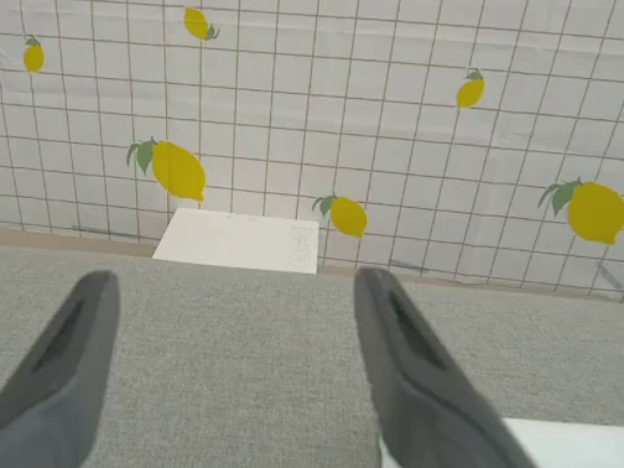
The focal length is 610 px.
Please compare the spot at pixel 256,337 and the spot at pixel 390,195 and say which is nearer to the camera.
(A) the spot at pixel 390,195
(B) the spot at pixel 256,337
B
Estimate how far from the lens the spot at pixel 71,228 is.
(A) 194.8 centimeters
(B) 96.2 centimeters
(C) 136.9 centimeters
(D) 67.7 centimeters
B
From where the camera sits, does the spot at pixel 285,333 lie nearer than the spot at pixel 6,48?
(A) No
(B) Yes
B
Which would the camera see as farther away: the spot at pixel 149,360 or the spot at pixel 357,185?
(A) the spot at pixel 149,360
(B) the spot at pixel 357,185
B
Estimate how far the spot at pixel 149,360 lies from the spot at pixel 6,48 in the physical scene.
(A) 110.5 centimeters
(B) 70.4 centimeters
B
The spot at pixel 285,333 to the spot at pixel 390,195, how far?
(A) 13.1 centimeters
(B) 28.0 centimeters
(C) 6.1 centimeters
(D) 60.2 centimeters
D
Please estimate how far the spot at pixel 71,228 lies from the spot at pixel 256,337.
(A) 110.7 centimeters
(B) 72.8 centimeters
B
